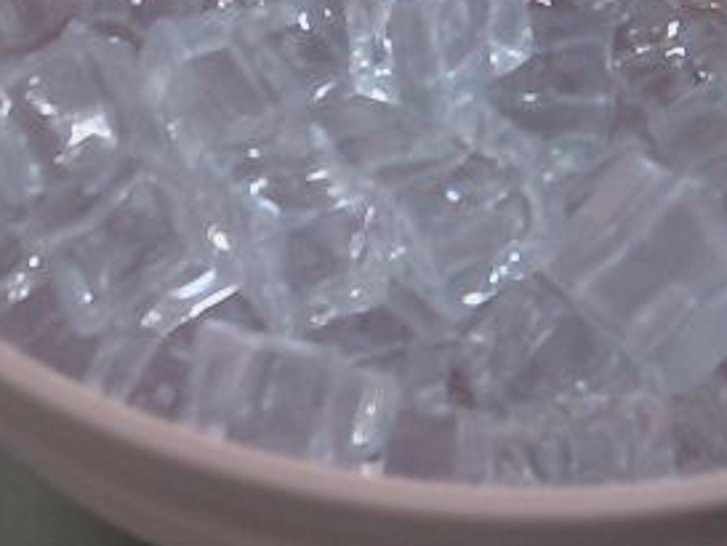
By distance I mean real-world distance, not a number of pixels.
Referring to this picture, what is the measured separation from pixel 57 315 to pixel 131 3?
0.227ft

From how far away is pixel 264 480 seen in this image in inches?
4.86

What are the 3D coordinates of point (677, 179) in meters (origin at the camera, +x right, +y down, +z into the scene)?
(0.047, -0.014, 0.196)

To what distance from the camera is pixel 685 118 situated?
0.703 ft

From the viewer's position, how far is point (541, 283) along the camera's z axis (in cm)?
19.0

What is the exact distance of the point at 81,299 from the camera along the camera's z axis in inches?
6.90

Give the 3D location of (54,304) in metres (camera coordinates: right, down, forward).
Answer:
(-0.044, 0.005, 0.174)

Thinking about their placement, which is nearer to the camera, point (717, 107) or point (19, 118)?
point (19, 118)

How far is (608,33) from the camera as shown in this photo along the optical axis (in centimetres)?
23.1

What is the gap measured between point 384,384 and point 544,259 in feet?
0.132

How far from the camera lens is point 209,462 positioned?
0.124m

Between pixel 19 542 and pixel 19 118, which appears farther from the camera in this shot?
pixel 19 542

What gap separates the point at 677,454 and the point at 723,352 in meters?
0.017

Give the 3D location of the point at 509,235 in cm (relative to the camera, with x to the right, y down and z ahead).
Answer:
(2.2, -0.6, 19.4)

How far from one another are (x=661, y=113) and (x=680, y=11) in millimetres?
29

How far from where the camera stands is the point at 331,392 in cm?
15.7

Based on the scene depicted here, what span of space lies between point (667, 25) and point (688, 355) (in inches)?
3.00

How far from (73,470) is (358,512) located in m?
0.039

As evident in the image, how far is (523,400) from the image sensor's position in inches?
7.07

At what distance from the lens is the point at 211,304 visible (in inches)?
7.04
